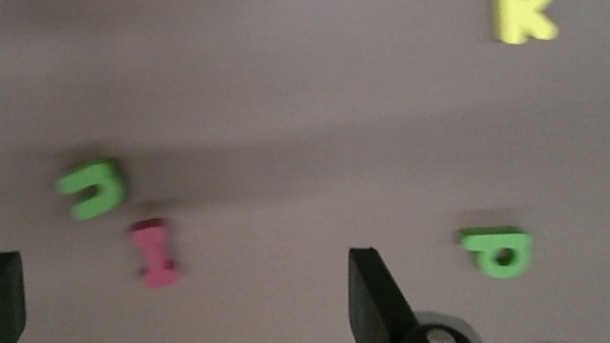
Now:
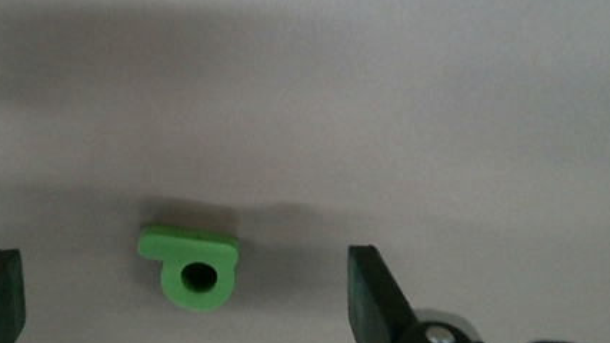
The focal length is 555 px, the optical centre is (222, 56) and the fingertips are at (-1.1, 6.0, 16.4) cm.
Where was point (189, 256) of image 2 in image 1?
[501, 244]
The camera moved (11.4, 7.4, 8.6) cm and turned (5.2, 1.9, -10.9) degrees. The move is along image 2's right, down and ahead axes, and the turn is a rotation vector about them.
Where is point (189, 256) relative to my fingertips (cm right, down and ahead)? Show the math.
Same point in image 1: (501, 244)
Lens distortion: small
Corrected for the turn = (501, 244) rotated by (-5.2, -1.9, 10.9) degrees = (443, 348)
Disparity in x = 443 - 189 = 254 px
Pixels from centre = 443 - 222 = 221 px
Depth = (focal length * move right - pixels from centre * move ahead) / disparity = (555 * 11.4 - 221 * 8.6) / 254 = (6327 - 1900.6) / 254 = 4426.4 / 254 = 17.4 cm
Right of the camera = (x - centre x) * depth / focal length = (189 - 222) * 17.4 / 555 = -1.0 cm
Down from the camera = (y - centre y) * depth / focal length = (256 - 56) * 17.4 / 555 = 6.3 cm
Offset = (right, down, depth) - fingertips = (-1.0, 6.3, 17.4) - (-1.1, 6.0, 16.4) = (0.1, 0.3, 1.0) cm
Would the fingertips close on that exact spot? maybe
